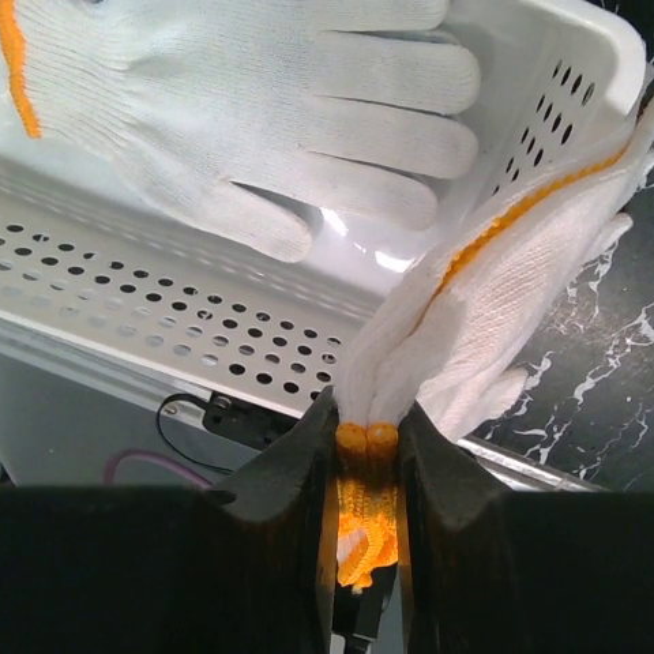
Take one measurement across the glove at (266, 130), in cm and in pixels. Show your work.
Real size ≈ 23.7 cm
Endpoints: (26, 130), (470, 130)
Size in pixels = 470 - 26 = 444 px
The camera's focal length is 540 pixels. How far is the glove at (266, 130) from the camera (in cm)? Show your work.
Distance from the camera = focal length × real size / size in pixels = 540 × 23.7 / 444 = 28.8 cm
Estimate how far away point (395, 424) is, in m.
0.121
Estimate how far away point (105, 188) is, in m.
0.307
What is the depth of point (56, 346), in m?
0.379
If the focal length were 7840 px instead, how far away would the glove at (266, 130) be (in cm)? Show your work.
Distance from the camera = focal length × real size / size in pixels = 7840 × 23.7 / 444 = 418.5 cm
